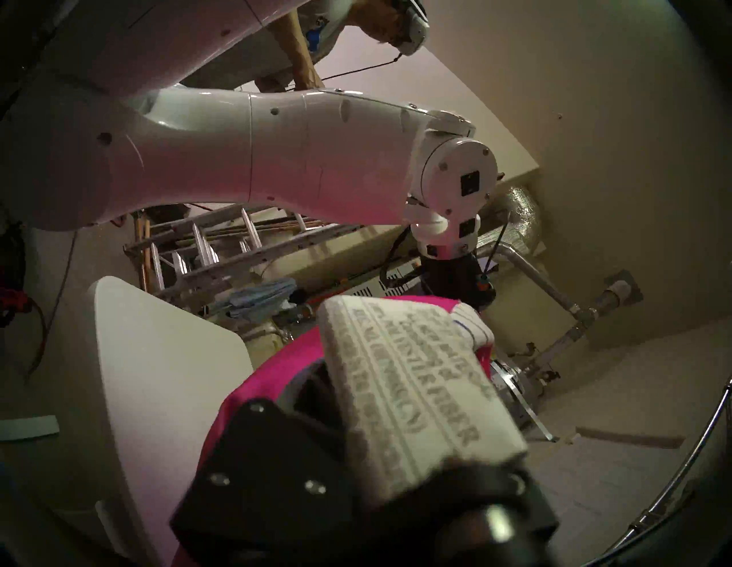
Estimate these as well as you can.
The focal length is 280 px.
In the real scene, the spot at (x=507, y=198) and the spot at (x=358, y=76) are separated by 1.8 meters, point to point.
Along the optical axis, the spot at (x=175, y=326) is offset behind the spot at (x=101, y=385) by 0.2 meters.
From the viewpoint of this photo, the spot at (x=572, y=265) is 2.4 meters away.
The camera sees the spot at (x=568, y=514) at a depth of 0.9 meters.
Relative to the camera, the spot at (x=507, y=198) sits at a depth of 2.5 meters.
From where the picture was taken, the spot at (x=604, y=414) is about 1.4 meters away.
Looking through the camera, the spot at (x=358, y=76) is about 2.5 meters away.
